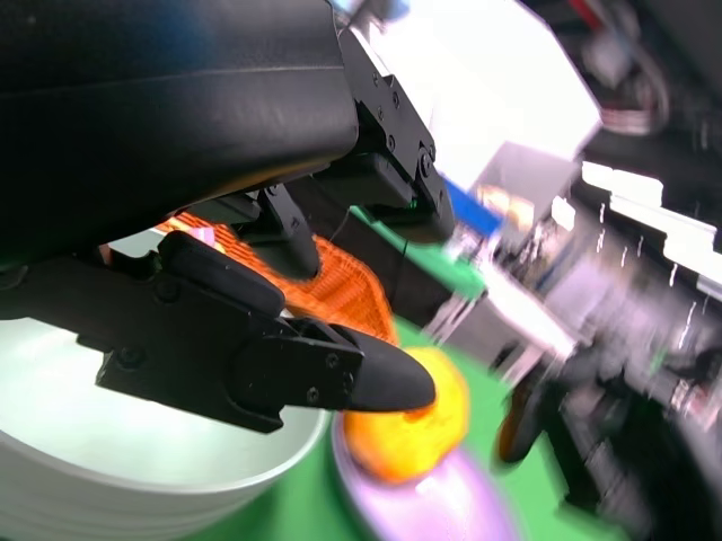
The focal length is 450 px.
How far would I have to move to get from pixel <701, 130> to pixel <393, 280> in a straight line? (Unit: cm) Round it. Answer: ~479 cm
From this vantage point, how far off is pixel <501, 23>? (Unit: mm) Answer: That's 1996 mm.
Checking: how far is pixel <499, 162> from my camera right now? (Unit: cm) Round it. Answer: The camera is 174 cm from pixel <499, 162>.
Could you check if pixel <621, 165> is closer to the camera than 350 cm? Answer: no
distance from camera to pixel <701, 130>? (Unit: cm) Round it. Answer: The depth is 434 cm.
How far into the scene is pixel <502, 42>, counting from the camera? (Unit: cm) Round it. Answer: 203 cm or so.
